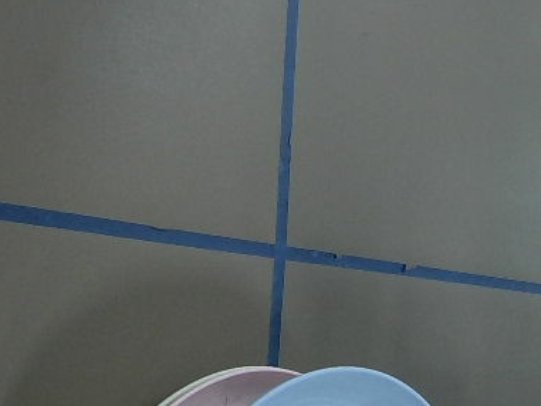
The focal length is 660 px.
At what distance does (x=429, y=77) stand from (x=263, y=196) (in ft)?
0.683

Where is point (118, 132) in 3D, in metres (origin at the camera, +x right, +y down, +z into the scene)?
(-0.094, -0.044, 0.408)

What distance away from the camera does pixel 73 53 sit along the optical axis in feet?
1.302

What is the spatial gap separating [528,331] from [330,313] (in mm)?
241

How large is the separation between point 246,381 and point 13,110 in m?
0.213

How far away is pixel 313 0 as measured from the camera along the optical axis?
1.675ft

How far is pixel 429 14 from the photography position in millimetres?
586

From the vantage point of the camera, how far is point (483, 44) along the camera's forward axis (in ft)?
2.051

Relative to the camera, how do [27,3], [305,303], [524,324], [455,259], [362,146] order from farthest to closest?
[524,324], [455,259], [362,146], [305,303], [27,3]

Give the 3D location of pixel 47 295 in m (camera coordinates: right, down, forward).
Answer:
(-0.128, 0.053, 0.372)

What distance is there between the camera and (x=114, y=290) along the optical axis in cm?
39.5

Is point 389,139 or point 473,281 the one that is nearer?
point 389,139

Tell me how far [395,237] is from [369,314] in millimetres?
67

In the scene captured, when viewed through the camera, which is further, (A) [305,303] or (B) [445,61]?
(B) [445,61]

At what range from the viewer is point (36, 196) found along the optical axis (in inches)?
14.78

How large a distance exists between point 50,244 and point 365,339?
252 mm

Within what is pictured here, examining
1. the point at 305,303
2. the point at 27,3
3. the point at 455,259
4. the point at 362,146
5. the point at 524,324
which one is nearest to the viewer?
the point at 27,3

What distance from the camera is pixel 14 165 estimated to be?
1.213 ft

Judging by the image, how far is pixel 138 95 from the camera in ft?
1.373

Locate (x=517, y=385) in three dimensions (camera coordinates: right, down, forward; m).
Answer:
(0.225, 0.167, 0.605)

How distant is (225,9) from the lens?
46.3 cm

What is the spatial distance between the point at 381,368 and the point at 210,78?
0.836ft

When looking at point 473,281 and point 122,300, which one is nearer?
point 122,300
